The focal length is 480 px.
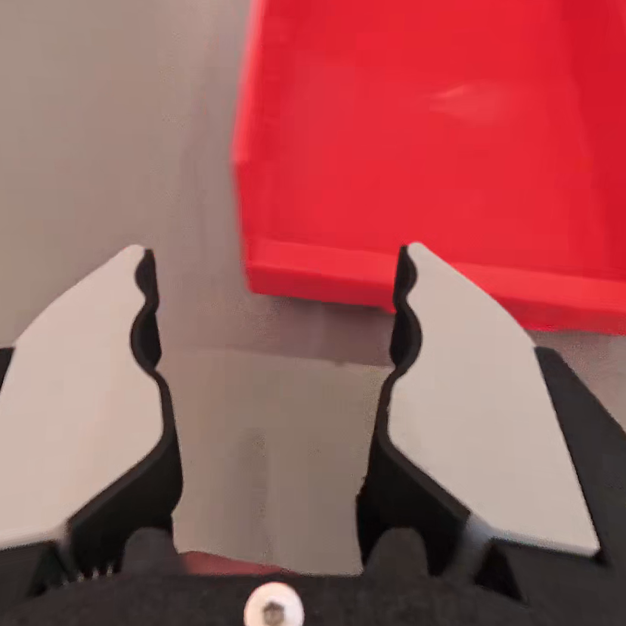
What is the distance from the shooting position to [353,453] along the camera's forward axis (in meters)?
0.222

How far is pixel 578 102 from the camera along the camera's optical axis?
1.021 ft

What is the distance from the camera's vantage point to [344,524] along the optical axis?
212 millimetres

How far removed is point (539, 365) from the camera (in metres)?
0.089

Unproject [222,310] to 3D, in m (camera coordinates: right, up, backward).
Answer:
(-0.046, 0.002, -0.237)

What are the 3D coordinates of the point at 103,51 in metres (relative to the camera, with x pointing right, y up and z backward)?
(-0.133, 0.166, -0.284)

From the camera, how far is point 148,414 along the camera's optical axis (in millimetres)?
76

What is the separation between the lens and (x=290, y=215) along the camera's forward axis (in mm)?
259

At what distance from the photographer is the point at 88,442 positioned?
0.232ft

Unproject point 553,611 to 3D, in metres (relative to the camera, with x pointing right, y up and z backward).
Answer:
(0.026, -0.032, -0.057)

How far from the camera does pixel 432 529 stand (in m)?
0.071

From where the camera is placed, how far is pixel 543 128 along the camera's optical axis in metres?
0.304
